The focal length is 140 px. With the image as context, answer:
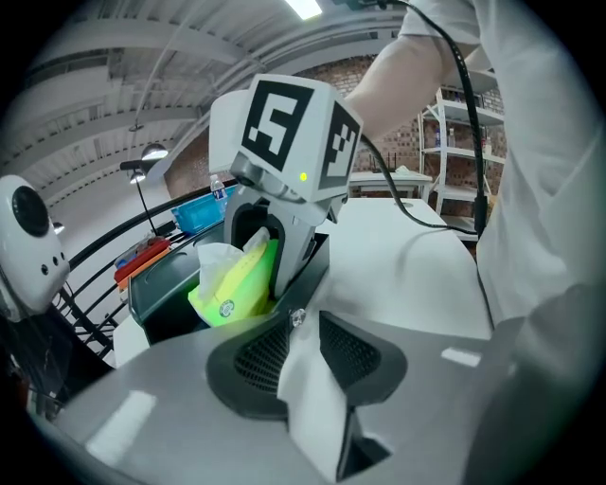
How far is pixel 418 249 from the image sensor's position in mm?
225

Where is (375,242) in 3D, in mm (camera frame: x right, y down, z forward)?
(146, -1, 272)

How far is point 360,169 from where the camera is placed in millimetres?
1680

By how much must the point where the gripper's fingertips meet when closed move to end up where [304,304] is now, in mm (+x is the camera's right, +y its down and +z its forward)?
(-7, 21, 53)

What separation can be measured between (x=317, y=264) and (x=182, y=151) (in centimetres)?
449.2

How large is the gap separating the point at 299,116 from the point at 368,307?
0.632ft

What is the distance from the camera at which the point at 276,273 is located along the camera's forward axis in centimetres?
13.6

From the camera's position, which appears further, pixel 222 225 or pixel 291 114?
pixel 222 225

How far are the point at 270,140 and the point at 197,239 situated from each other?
0.269 meters

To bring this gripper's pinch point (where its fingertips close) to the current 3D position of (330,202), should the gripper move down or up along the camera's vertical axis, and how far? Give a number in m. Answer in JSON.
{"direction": "up", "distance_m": 0.086}

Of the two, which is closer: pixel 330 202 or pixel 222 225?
pixel 330 202

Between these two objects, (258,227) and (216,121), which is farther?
(216,121)

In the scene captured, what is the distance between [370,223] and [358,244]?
0.115 m

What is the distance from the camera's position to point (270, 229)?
180 millimetres

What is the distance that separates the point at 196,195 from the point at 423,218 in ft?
5.339

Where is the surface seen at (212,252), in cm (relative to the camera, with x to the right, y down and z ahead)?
(-9.7, 1.1, 13.8)

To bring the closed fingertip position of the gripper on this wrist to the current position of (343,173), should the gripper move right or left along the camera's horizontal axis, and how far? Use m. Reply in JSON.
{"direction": "right", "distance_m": 0.021}

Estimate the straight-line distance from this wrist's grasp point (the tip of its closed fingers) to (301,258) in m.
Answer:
0.044

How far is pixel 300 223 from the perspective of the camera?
117mm

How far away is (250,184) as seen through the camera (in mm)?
115

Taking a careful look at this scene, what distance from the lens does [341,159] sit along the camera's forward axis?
0.086 metres

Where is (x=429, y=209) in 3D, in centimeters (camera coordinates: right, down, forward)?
(40.9, -10.6, 36.9)

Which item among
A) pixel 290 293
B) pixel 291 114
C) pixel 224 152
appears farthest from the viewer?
pixel 224 152

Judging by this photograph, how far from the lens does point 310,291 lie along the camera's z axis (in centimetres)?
17.3

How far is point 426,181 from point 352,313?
145.9 centimetres

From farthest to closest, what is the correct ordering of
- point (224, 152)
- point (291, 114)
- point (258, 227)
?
point (224, 152)
point (258, 227)
point (291, 114)

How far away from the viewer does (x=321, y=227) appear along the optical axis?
1.210 feet
